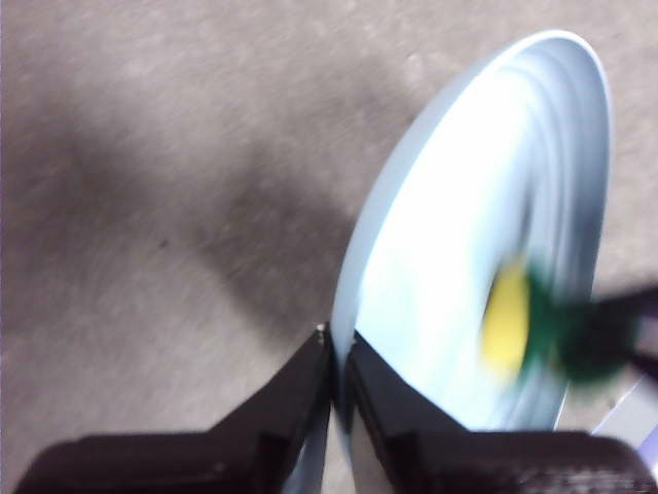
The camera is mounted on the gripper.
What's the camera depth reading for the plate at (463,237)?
0.172 meters
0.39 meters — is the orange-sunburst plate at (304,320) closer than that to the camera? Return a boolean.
I don't see the orange-sunburst plate anywhere in the frame.
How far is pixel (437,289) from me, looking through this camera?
0.168 meters
